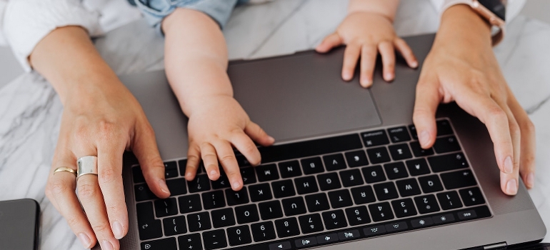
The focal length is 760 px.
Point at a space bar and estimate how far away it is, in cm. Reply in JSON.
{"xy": [310, 148], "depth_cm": 62.9}
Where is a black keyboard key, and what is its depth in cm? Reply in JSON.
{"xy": [448, 162], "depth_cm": 62.4}
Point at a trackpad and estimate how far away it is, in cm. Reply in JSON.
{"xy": [302, 95], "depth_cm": 66.4}
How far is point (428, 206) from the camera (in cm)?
59.8
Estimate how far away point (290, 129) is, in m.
0.64
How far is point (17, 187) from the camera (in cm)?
62.8
